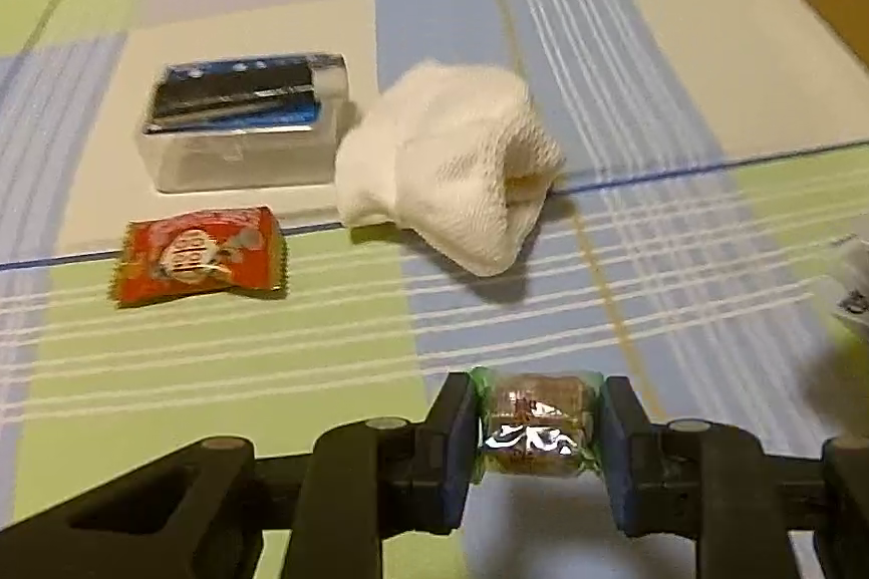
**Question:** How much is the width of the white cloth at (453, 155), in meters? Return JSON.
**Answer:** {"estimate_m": 0.080}

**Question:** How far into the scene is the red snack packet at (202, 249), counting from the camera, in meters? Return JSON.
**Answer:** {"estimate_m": 0.253}

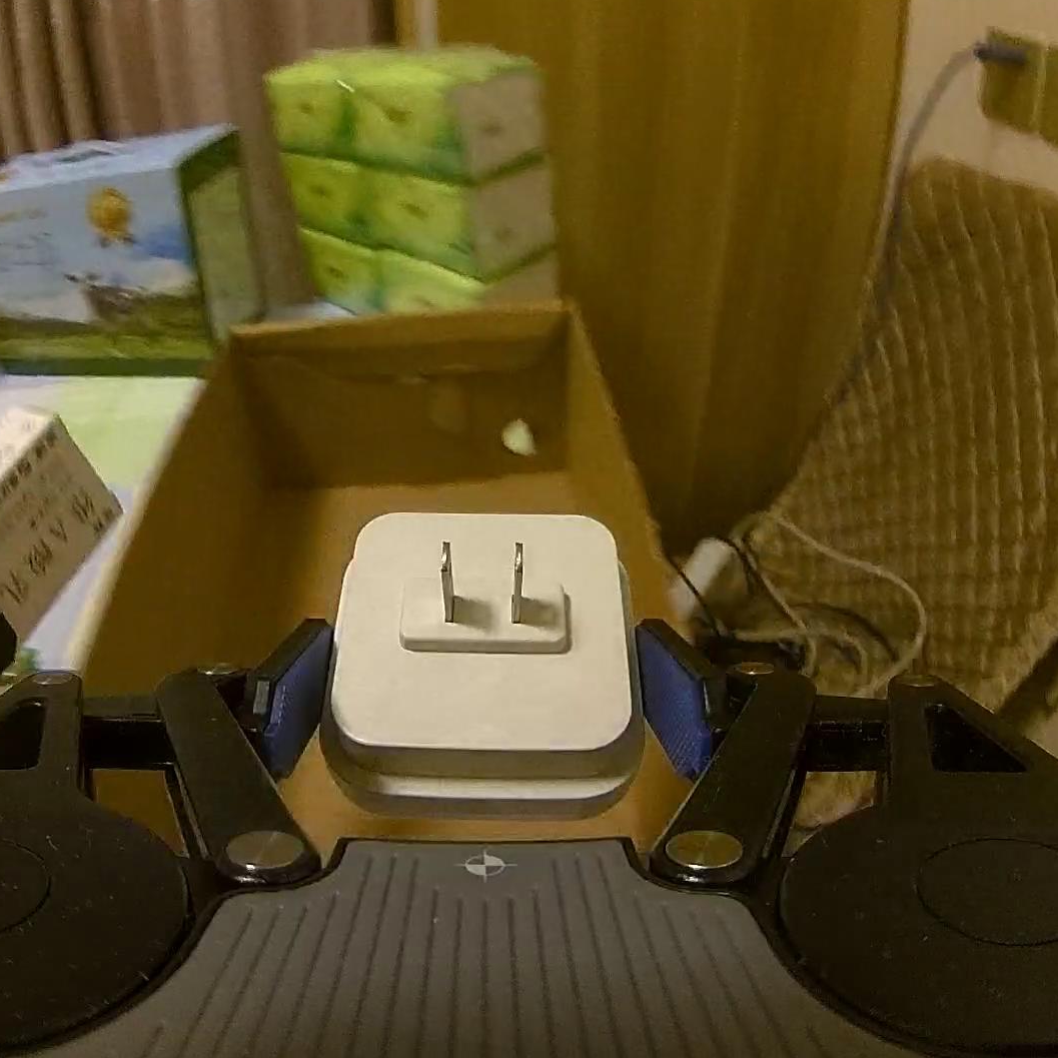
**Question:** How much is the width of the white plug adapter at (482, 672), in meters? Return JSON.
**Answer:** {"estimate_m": 0.049}

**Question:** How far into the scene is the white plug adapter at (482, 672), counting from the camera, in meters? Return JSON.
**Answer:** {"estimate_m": 0.116}

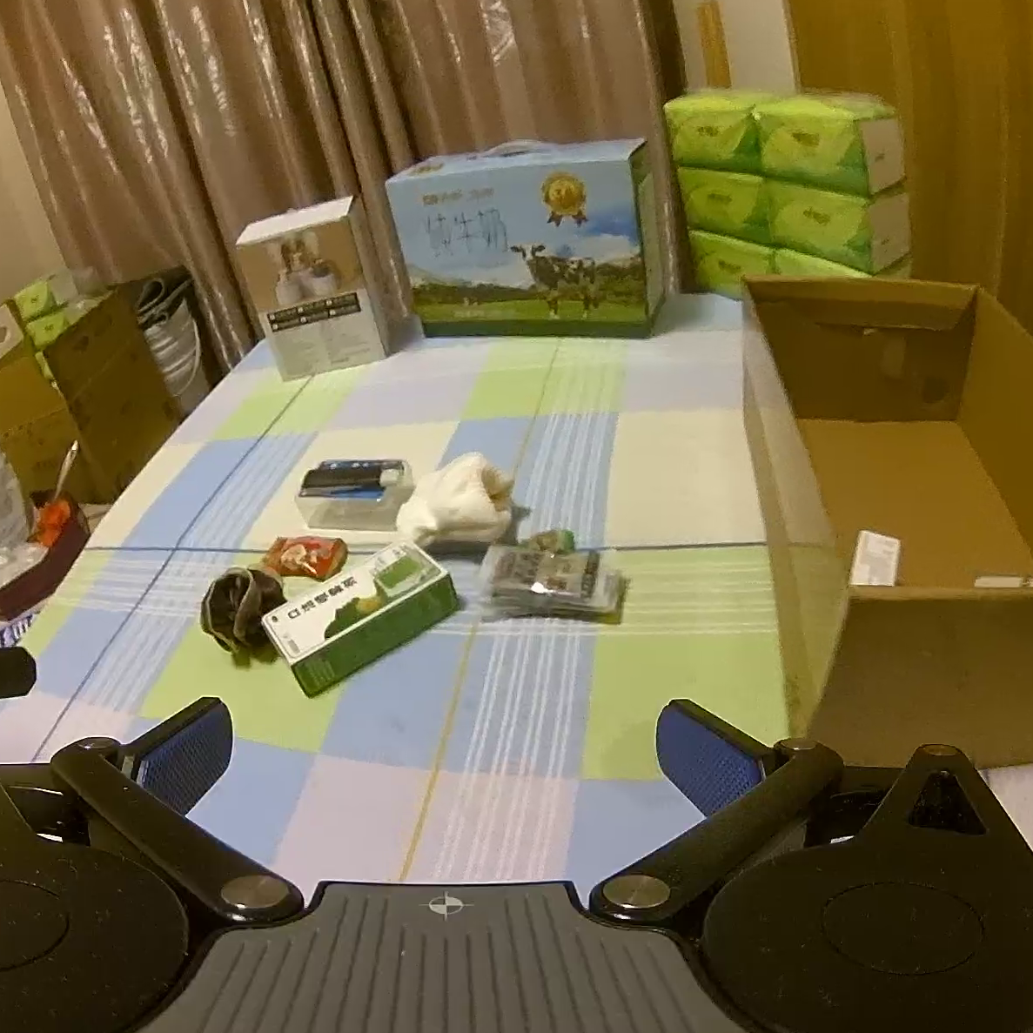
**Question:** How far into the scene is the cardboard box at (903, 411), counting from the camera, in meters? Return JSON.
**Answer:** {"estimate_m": 0.438}

